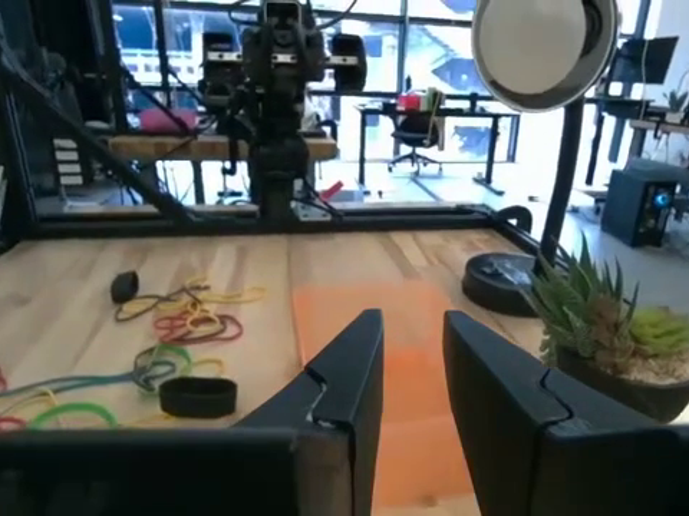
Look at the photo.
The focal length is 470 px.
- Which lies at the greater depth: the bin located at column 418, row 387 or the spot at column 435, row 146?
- The spot at column 435, row 146 is further away.
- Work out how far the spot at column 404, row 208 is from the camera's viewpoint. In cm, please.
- Its depth is about 82.9 cm.
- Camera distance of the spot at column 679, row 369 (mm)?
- Looks like 302 mm.
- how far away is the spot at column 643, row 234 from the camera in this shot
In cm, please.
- Roughly 314.7 cm.
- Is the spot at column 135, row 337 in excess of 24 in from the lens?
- nope
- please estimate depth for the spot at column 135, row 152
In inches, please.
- Somewhere near 68.8 in.
